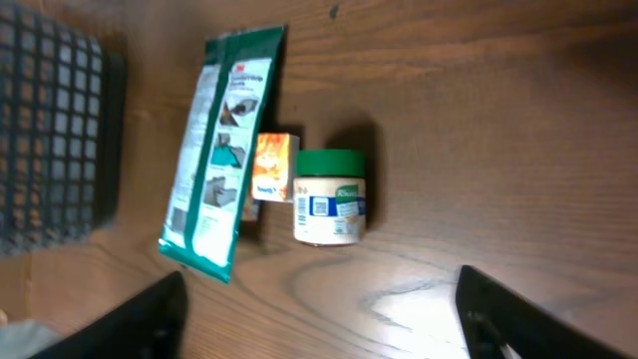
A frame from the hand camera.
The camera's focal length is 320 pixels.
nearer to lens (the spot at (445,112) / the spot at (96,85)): the spot at (445,112)
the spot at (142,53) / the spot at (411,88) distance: 19.0in
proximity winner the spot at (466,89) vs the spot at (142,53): the spot at (466,89)
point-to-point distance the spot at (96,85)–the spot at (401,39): 19.7in
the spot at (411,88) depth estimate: 11.9in
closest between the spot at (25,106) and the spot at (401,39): the spot at (401,39)
